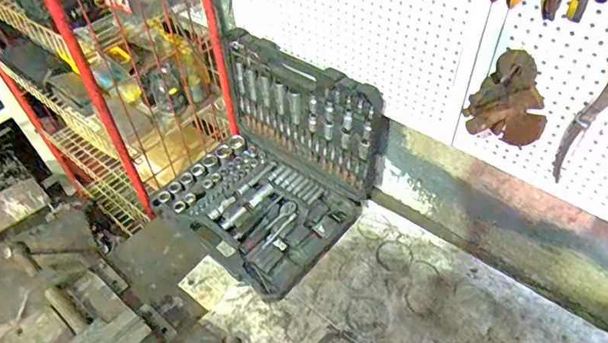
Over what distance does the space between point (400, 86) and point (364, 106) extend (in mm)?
75

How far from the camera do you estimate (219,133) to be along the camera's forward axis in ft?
4.05

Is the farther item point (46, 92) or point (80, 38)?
point (46, 92)

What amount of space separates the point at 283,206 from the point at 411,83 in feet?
1.25

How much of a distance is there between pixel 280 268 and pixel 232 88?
1.505 ft

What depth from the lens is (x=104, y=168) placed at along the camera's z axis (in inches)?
60.57

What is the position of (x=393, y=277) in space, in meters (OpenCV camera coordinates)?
(0.173, 0.205, 0.896)

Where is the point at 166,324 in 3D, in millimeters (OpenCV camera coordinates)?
(-249, 277, 829)

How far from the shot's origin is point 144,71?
999 mm

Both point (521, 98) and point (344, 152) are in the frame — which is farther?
point (344, 152)

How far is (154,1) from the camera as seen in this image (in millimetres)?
917

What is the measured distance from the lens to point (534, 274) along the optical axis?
87.7cm

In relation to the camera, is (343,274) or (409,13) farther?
(343,274)

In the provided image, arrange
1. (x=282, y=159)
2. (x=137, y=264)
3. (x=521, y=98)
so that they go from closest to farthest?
1. (x=521, y=98)
2. (x=137, y=264)
3. (x=282, y=159)

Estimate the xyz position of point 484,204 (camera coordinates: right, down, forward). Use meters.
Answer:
(0.340, 0.062, 0.869)

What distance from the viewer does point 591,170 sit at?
24.78 inches

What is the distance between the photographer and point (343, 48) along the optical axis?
2.667 ft

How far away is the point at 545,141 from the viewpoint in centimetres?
65.0

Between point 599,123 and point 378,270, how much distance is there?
47.1cm

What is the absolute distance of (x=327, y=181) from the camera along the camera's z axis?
1.00 meters

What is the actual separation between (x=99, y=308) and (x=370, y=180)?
595 mm

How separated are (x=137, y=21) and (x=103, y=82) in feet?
0.57

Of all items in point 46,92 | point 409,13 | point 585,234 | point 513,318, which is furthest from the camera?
point 46,92
